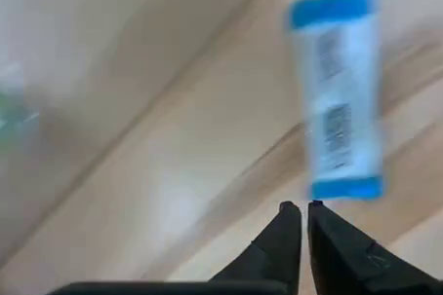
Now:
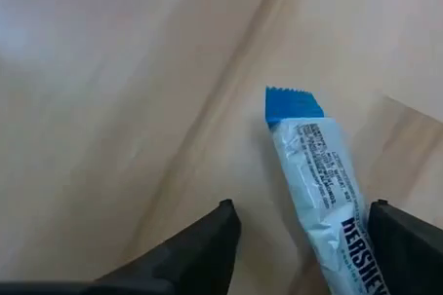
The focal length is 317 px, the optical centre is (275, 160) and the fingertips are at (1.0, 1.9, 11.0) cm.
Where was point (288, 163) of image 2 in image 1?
[307, 64]
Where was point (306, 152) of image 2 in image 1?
[322, 58]
